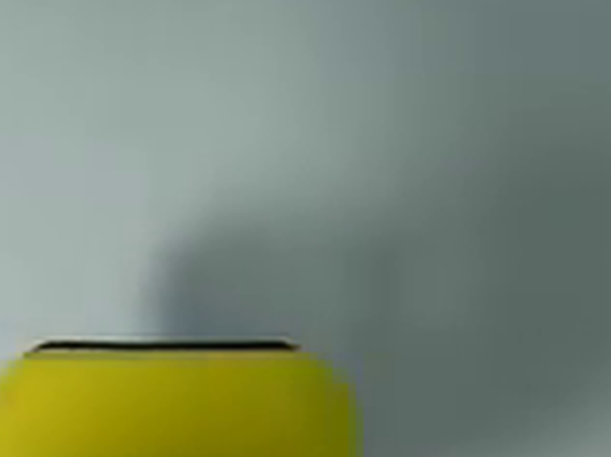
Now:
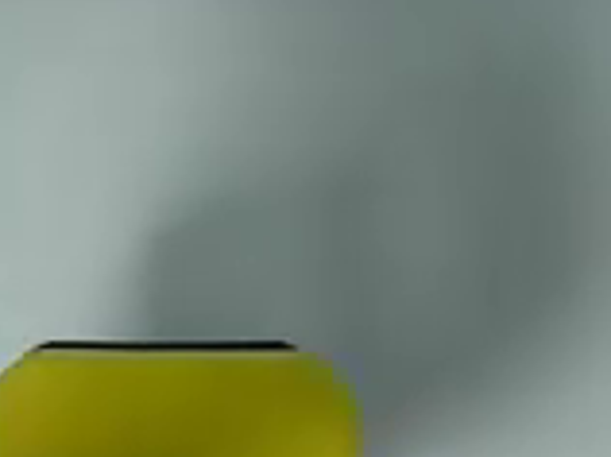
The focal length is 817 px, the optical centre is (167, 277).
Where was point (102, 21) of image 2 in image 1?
out of view
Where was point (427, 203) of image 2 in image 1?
out of view
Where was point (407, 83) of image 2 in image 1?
out of view
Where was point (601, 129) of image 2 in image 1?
out of view
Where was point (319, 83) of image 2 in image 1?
out of view
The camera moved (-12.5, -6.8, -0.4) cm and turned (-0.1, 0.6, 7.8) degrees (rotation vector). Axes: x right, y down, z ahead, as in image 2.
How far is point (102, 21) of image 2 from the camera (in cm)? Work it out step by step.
In image 1: out of view, so can't triangulate
Estimated depth: about 17.3 cm
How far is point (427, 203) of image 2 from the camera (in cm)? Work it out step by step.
In image 1: out of view, so can't triangulate
Estimated depth: about 17.4 cm
